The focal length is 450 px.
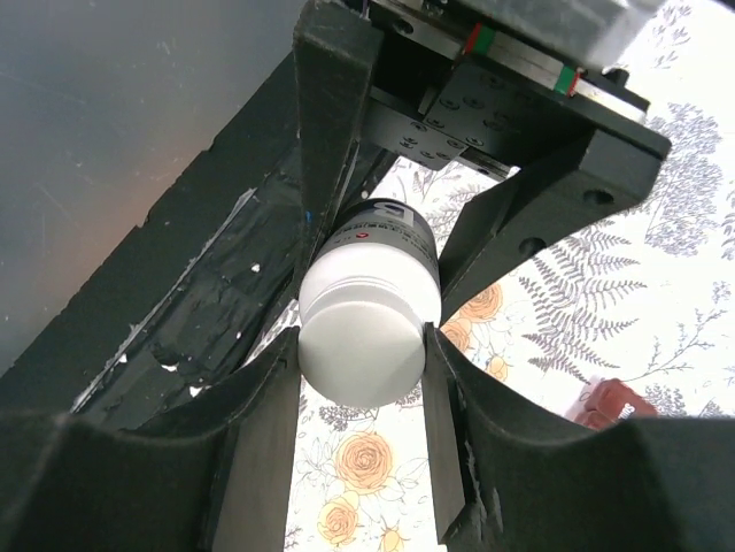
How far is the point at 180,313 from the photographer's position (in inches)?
12.97

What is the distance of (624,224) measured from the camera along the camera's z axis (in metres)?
0.370

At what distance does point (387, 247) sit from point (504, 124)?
0.052m

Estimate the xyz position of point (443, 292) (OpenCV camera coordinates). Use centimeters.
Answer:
(2.9, 0.5, 17.6)

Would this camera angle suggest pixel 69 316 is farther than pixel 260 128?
No

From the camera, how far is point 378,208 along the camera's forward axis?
0.183 m

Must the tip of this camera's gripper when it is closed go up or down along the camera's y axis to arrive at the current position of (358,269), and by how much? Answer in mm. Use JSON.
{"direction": "up", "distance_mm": 23}

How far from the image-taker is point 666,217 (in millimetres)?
375

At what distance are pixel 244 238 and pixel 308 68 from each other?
0.245 m

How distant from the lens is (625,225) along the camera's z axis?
37.0 centimetres

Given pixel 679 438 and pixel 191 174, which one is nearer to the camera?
pixel 679 438

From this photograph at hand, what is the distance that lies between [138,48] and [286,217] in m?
0.204

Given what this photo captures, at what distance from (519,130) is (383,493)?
25.8 cm

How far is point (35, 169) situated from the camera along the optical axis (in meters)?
0.350

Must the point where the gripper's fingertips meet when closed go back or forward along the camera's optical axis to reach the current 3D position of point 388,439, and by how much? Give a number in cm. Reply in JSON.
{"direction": "forward", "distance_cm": 16.5}

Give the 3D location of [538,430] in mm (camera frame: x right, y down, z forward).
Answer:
(26, 23, 68)

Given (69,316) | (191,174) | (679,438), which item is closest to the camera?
(679,438)

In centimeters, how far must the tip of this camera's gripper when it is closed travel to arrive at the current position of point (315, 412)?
18.5

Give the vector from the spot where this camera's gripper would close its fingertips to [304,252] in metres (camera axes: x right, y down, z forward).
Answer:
(-0.023, -0.030, 0.027)

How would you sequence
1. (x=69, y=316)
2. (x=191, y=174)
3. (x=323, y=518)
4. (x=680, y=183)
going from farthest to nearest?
(x=680, y=183) → (x=191, y=174) → (x=69, y=316) → (x=323, y=518)

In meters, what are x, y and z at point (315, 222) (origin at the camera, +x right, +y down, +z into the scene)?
(-0.019, -0.021, 0.166)

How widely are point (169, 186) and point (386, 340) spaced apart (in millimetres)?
289

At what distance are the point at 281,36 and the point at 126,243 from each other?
0.224 meters

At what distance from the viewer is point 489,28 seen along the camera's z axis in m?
0.110

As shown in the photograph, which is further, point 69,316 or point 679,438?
point 69,316

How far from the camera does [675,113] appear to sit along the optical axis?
0.403 metres

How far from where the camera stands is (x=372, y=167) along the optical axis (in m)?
0.370
